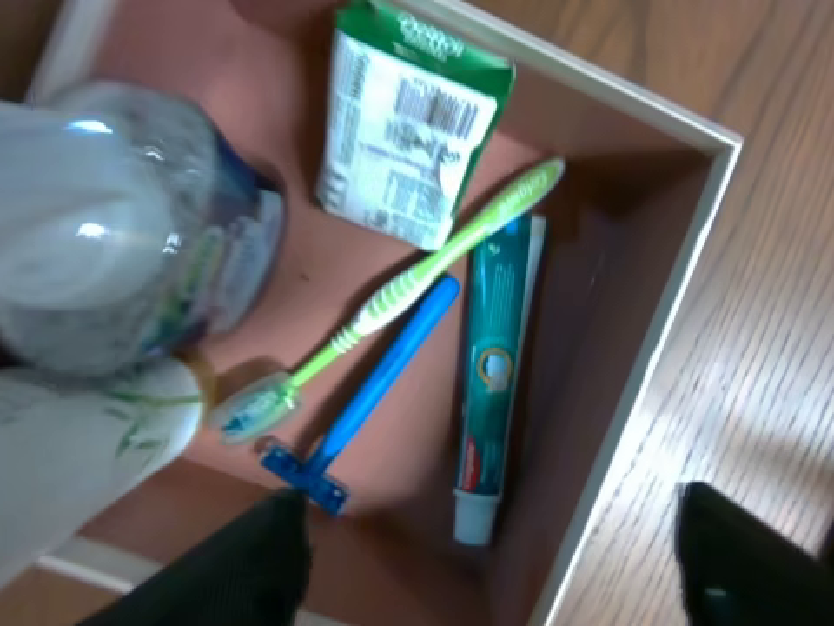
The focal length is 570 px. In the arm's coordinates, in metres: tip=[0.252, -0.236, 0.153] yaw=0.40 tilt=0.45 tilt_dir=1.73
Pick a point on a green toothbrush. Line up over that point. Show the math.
Green toothbrush: pixel (261, 406)
Spot straight below the gripper: (436, 380)
Gap right in the picture: about -0.073 m
Gap up in the picture: about -0.007 m
Picture right, in the arm's axes = (cos(yaw), sin(yaw)) = (cos(0.40), sin(0.40)) = (0.921, 0.389)
Picture up, in the arm's axes = (-sin(yaw), cos(yaw)) = (-0.389, 0.921)
Move = gap right * picture right + gap up * picture up = -0.073 * (0.921, 0.389) + (-0.007) * (-0.389, 0.921) = (-0.065, -0.035) m
New position = tip + move = (0.252, -0.236) + (-0.065, -0.035) = (0.187, -0.271) m
Length of the move = sqrt((-0.065)^2 + (-0.035)^2) = 0.074 m
Lined up to begin with (within 0.02 m)? 0.074 >= 0.02, so no
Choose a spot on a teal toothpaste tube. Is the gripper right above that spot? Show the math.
Teal toothpaste tube: pixel (504, 258)
Spot straight below the gripper: (436, 380)
Gap right in the picture: about 0.029 m
Gap up in the picture: about 0.055 m
Picture right, in the arm's axes = (cos(yaw), sin(yaw)) = (cos(0.40), sin(0.40)) = (0.921, 0.389)
Picture up, in the arm's axes = (-sin(yaw), cos(yaw)) = (-0.389, 0.921)
Move = gap right * picture right + gap up * picture up = 0.029 * (0.921, 0.389) + 0.055 * (-0.389, 0.921) = (0.005, 0.062) m
New position = tip + move = (0.252, -0.236) + (0.005, 0.062) = (0.257, -0.174) m
Length of the move = sqrt(0.005^2 + 0.062^2) = 0.062 m
Lined up (within 0.02 m)? 0.062 >= 0.02, so no
